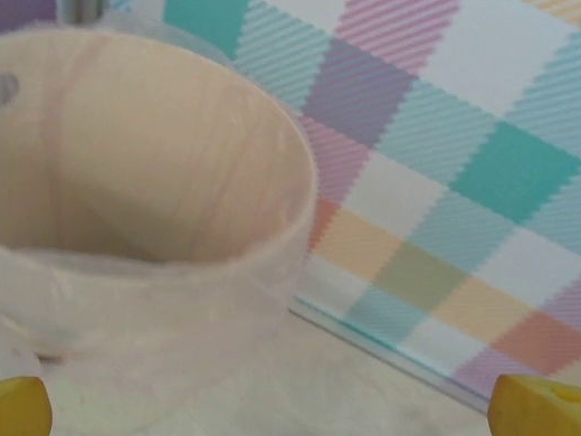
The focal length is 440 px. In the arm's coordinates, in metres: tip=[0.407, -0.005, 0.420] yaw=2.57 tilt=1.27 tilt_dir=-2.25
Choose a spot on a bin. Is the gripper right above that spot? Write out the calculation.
Bin: at (137, 312)
Where the gripper would land: below the image
Gap right in the image ≈ -0.031 m
Gap up in the image ≈ 0.098 m
Image right, in the arm's axes = (cos(yaw), sin(yaw)) = (cos(2.57), sin(2.57)) = (-0.841, 0.541)
Image up, in the arm's axes = (-sin(yaw), cos(yaw)) = (-0.541, -0.841)
Move = gap right × image right + gap up × image up = -0.031 × (-0.841, 0.541) + 0.098 × (-0.541, -0.841) = (-0.027, -0.099) m
New position = tip + move = (0.407, -0.005) + (-0.027, -0.099) = (0.380, -0.104) m
Length of the move = √((-0.027)² + (-0.099)²) = 0.103 m
Lined up (within 0.02 m)? 0.103 ≥ 0.02, so no
